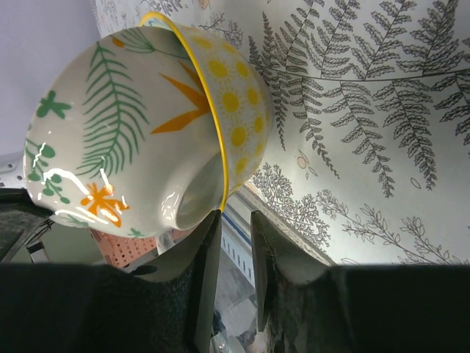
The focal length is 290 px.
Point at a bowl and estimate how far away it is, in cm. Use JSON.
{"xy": [123, 158], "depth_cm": 11.4}
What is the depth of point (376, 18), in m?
0.106
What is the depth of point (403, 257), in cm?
13.4
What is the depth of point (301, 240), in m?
0.204
